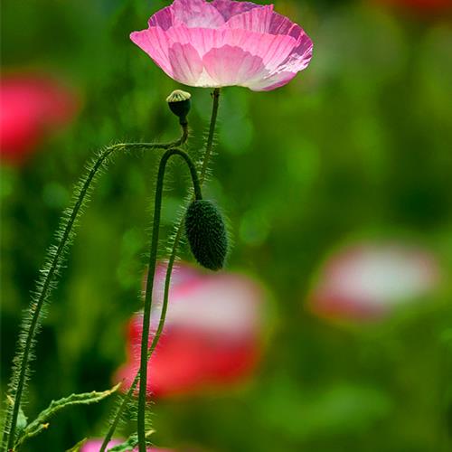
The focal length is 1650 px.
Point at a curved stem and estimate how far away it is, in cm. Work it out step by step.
Location: (151, 278)
Edges: (140, 449), (175, 148)
Size in pixels = √((175 − 140)² + (449 − 148)²) = 303 px
True size ≈ 8.8 cm
Depth = focal length × true size ÷ size in pixels = 1650 × 8.8 ÷ 303 = 47.9 cm
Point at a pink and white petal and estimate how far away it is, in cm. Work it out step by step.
Location: (237, 39)
Edges: (166, 32), (293, 50)
Size in pixels = √((293 − 166)² + (50 − 32)²) = 128 px
True size ≈ 3.9 cm
Depth = focal length × true size ÷ size in pixels = 1650 × 3.9 ÷ 128 = 50.3 cm
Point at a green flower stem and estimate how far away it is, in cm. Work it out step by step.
Location: (210, 135)
Edges: (202, 184), (218, 88)
Size in pixels = √((218 − 202)² + (184 − 88)²) = 97 px
True size ≈ 3.0 cm
Depth = focal length × true size ÷ size in pixels = 1650 × 3.0 ÷ 97 = 51.0 cm
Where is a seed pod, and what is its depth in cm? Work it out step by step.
Location: (206, 234)
Edges: (198, 200), (215, 270)
Size in pixels = √((215 − 198)² + (270 − 200)²) = 72 px
True size ≈ 2.2 cm
Depth = focal length × true size ÷ size in pixels = 1650 × 2.2 ÷ 72 = 50.4 cm
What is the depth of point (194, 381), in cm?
75.6
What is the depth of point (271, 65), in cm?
51.0
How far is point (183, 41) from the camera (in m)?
0.497
